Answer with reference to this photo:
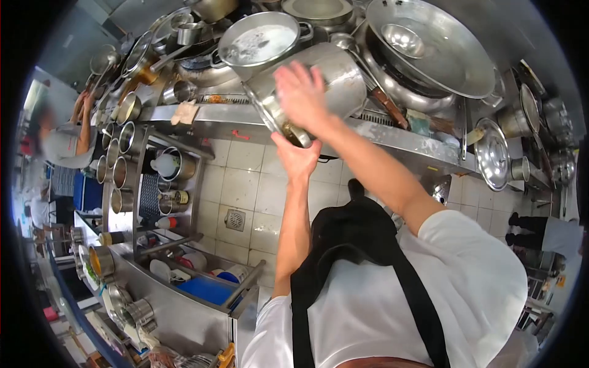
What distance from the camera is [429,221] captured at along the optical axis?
221mm

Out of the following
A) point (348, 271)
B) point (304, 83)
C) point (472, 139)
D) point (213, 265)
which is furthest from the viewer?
point (213, 265)

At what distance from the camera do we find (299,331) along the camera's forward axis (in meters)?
0.194

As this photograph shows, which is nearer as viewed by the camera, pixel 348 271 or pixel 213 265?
pixel 348 271

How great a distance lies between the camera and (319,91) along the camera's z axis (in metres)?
0.363

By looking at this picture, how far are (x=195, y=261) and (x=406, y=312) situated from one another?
147.8cm

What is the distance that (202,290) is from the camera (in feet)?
2.470

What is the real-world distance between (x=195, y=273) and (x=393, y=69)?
4.804 ft

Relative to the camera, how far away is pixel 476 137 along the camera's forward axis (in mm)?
527

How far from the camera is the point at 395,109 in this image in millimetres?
618

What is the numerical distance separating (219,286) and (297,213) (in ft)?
2.629

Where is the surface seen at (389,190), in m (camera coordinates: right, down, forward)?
(0.152, 0.016, 0.311)

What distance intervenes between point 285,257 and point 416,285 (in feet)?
0.937

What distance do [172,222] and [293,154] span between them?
4.291 ft

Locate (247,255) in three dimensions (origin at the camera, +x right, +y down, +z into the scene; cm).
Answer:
(-45.3, 60.3, 142.6)

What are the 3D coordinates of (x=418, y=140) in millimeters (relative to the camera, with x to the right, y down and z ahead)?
(435, -155, 608)

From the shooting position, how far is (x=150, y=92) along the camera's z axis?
0.736 metres

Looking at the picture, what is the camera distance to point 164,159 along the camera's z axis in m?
0.996

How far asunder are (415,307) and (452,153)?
715 mm

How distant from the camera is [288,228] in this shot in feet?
1.357

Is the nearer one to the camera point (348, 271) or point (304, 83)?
point (348, 271)

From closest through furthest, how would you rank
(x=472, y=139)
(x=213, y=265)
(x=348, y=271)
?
(x=348, y=271)
(x=472, y=139)
(x=213, y=265)
